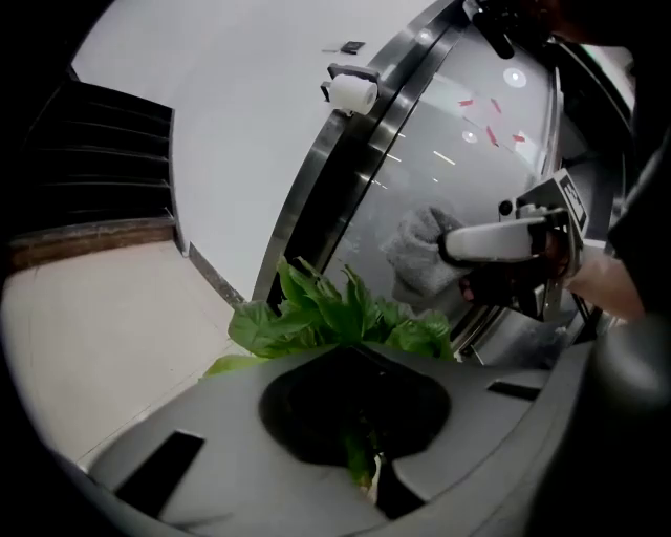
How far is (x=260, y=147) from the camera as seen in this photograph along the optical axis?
463 mm

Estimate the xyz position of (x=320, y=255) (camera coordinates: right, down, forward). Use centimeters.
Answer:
(-8.8, -5.1, 68.3)

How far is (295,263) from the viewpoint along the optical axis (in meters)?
0.582

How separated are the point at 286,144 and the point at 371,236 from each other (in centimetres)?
45.9

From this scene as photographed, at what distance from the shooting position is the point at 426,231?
0.107m

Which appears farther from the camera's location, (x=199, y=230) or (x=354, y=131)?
(x=199, y=230)

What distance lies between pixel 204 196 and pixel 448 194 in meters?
1.056

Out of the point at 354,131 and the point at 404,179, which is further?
the point at 404,179

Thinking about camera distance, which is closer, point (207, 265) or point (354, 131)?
point (354, 131)

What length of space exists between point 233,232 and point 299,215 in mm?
317

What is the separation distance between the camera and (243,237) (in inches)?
21.39

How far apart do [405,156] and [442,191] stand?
199 millimetres

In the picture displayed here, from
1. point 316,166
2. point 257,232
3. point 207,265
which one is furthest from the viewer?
point 207,265

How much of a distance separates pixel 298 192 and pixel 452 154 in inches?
23.92

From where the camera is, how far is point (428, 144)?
483 mm

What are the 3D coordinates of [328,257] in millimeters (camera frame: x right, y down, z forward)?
(-51, -41, 682)

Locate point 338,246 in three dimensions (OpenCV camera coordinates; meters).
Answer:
(-0.010, -0.085, 0.665)

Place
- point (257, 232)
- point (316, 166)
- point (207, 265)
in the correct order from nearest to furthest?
point (316, 166) < point (257, 232) < point (207, 265)

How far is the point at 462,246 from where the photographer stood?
98 mm

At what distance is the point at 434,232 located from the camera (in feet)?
0.360

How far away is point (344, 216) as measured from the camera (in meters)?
0.621

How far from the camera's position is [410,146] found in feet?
1.654

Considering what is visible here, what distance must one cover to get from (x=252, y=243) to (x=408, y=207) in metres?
0.605
